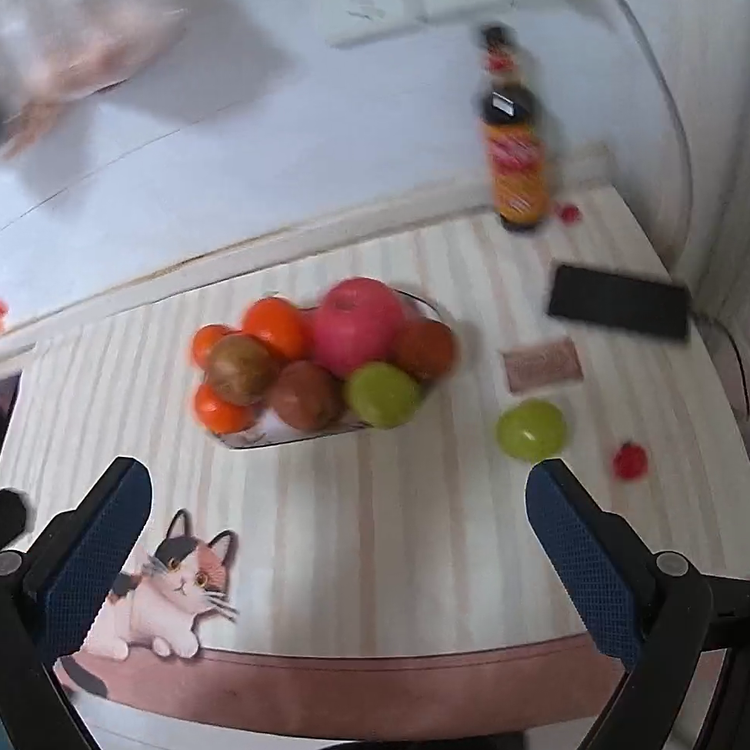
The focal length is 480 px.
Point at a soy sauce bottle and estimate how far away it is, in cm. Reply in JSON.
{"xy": [508, 106], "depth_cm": 39.7}
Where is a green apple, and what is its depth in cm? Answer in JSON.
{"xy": [380, 395], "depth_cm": 38.7}
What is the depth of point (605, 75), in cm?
41.4
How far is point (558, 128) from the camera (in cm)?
47.9
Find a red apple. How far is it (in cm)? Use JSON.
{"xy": [359, 318], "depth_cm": 42.4}
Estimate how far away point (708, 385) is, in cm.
34.9
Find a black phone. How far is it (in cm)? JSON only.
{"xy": [619, 301], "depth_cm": 42.3}
